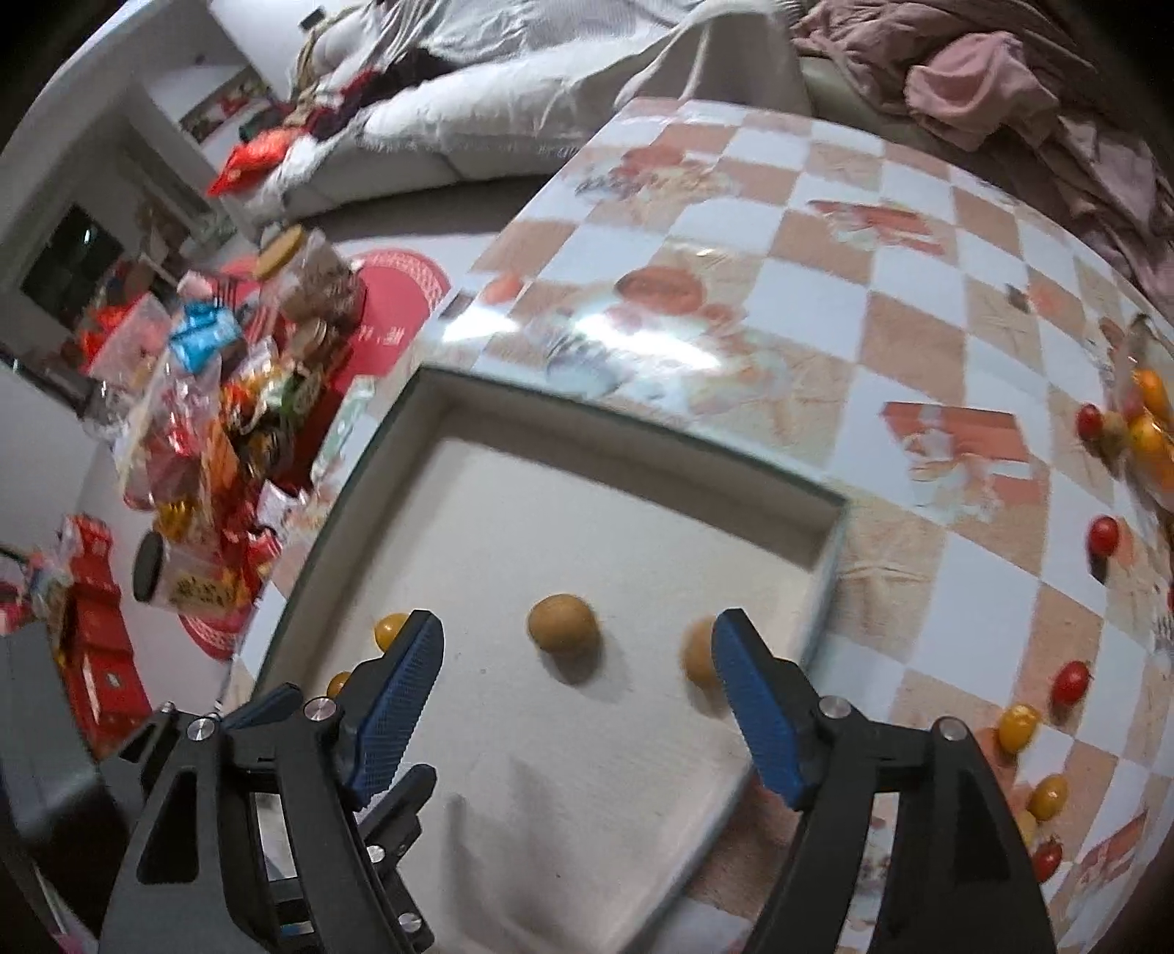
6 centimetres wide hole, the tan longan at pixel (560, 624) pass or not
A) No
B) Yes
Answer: B
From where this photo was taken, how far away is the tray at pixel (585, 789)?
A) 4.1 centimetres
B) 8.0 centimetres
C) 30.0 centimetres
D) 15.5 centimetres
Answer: D
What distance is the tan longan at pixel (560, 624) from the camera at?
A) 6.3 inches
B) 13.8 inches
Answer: A
